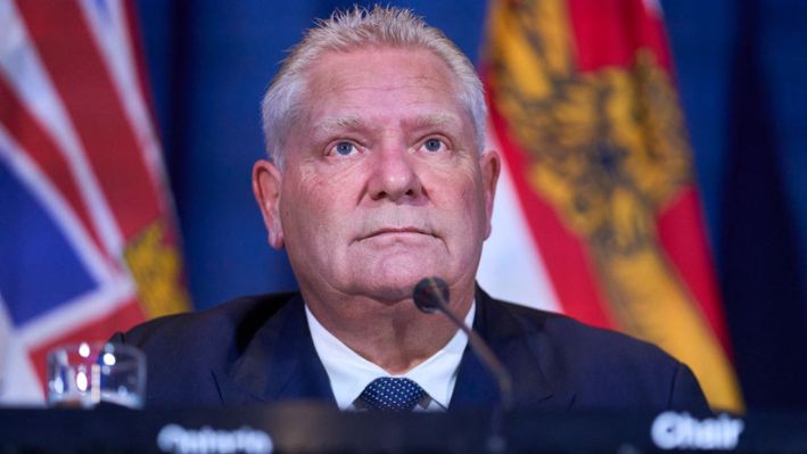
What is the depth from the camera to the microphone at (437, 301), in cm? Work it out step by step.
Edge pixels: (421, 279), (506, 449)
True size parallel to the image plane ≈ 26.8 cm
Size in the image = √((506 − 421)² + (449 − 279)²) = 190 px
Focal length ≈ 2450 px
Distance = focal length × true size ÷ size in the image = 2450 × 26.8 ÷ 190 = 345.6 cm
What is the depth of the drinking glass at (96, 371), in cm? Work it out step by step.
Edge pixels: (47, 373), (146, 376)
True size parallel to the image plane ≈ 12.7 cm
Size in the image = √((146 − 47)² + (376 − 373)²) = 99 px
Distance = focal length × true size ÷ size in the image = 2450 × 12.7 ÷ 99 = 314.3 cm
